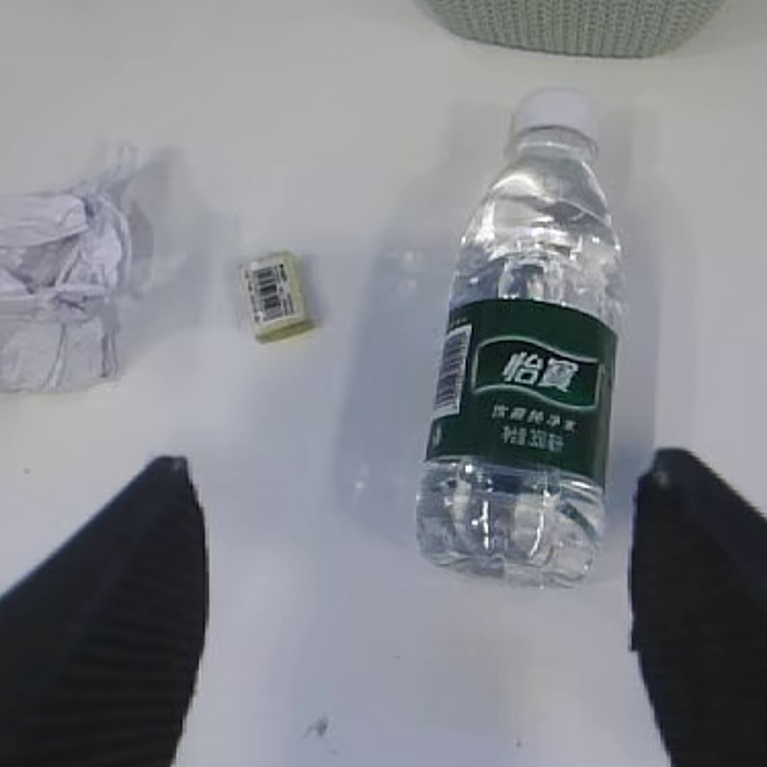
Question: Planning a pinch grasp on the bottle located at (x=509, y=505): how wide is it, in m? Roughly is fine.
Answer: Approx. 0.06 m

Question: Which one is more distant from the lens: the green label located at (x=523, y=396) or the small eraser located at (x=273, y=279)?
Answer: The small eraser

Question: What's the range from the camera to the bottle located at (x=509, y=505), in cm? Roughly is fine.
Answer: Approx. 31 cm

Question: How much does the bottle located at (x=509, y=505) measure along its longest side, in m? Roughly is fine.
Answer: Approx. 0.18 m

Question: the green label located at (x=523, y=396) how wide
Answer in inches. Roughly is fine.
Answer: Approx. 2 in

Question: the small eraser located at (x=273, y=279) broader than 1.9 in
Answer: No

